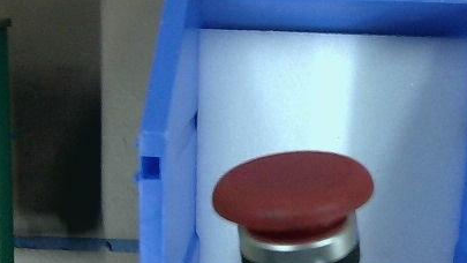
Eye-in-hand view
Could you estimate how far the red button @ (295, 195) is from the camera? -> ~13.5 centimeters
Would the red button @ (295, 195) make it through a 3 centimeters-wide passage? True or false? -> False
